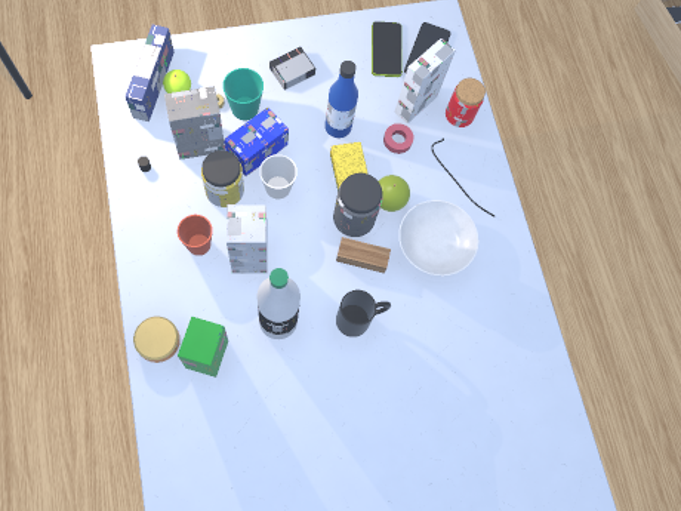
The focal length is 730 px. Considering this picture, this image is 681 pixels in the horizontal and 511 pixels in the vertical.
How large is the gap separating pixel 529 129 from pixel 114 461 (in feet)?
5.845

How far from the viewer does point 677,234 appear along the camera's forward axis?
254.0 centimetres

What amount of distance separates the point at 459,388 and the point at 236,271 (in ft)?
1.638

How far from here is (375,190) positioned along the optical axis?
1.401 m

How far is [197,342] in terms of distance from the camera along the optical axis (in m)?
1.287

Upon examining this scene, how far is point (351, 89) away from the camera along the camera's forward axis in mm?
1430

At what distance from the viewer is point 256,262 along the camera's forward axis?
55.40 inches

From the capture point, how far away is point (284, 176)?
5.038ft

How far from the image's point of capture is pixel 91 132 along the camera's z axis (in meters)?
2.479

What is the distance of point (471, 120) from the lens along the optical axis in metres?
1.599

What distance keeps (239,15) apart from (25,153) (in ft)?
2.993

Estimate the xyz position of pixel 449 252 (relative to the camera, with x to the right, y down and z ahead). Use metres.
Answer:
(0.226, -0.006, 1.519)

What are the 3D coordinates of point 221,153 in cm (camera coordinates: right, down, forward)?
(-23.5, -20.2, 142.6)

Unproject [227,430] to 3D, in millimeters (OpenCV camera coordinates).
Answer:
(-214, 329, 1371)

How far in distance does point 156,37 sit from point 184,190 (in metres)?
0.331

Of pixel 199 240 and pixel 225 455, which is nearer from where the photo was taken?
pixel 225 455

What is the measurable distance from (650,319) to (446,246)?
1237 millimetres

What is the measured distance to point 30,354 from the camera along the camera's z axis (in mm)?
2225

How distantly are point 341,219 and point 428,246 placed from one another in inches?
7.87
